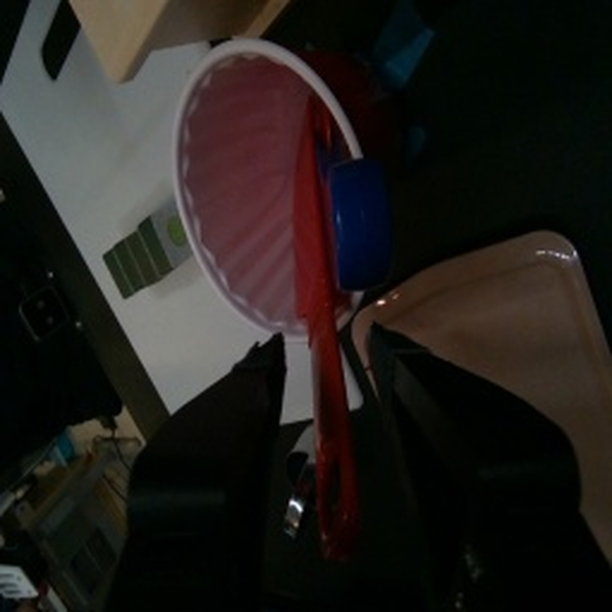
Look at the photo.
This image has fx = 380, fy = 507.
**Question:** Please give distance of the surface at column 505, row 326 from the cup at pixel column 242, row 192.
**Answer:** 7.2 in

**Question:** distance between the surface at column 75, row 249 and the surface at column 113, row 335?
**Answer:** 3.6 in

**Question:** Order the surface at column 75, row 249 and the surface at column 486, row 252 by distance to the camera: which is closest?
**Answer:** the surface at column 486, row 252

